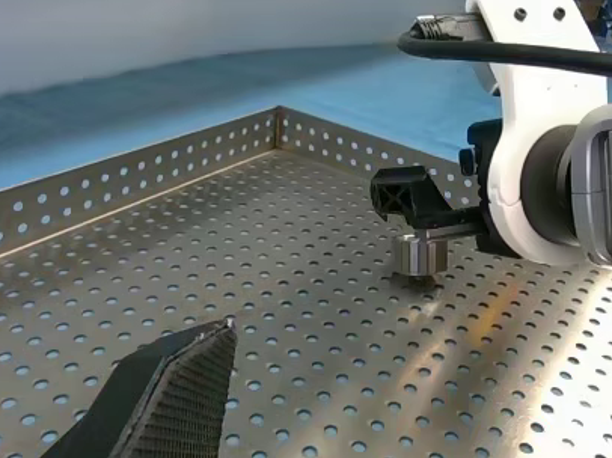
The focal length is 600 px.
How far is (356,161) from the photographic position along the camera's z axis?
0.484m

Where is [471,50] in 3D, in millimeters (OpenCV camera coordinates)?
(54, -59, 193)

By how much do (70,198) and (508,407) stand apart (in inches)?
11.09

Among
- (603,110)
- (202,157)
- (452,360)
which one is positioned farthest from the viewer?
(202,157)

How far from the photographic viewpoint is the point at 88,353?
286 millimetres

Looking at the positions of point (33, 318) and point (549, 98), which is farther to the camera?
point (33, 318)

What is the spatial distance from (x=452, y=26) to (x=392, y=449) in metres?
0.177

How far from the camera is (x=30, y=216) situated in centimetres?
36.5

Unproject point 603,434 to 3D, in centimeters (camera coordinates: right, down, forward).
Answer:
(13.4, 9.3, 25.2)

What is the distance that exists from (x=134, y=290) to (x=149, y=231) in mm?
59

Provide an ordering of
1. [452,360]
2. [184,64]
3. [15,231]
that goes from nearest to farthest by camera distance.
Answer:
[452,360]
[15,231]
[184,64]

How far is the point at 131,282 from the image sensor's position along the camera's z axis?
0.335 meters

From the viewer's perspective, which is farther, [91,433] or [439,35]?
[439,35]

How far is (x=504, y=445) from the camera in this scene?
24.6 cm

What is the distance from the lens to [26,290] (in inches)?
12.84

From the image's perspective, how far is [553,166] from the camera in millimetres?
213

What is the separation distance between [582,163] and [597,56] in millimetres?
36

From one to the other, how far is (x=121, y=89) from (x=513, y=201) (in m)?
0.507

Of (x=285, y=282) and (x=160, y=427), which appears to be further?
(x=285, y=282)

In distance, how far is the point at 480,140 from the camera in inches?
9.93

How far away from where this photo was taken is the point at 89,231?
1.242 feet

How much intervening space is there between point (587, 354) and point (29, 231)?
0.322 m

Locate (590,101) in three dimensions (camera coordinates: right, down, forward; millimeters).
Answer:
(113, -51, 227)
